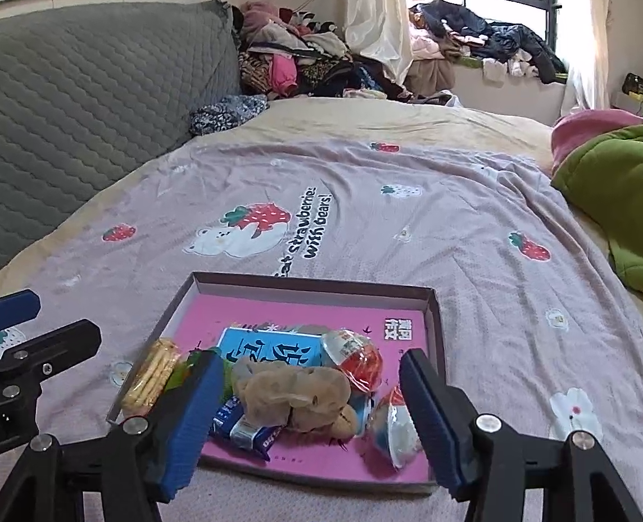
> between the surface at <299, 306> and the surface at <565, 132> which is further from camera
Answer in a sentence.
I'd go with the surface at <565, 132>.
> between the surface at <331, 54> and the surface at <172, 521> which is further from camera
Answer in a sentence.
I'd go with the surface at <331, 54>.
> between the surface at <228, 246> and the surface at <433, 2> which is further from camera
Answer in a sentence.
I'd go with the surface at <433, 2>.
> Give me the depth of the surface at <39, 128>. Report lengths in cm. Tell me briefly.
58.6 centimeters, roughly.
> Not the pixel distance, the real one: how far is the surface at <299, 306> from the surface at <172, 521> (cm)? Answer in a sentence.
The distance is about 27.9 centimeters.
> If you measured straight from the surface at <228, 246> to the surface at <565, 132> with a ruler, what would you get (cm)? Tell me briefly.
Around 75.6 centimeters, point to point.
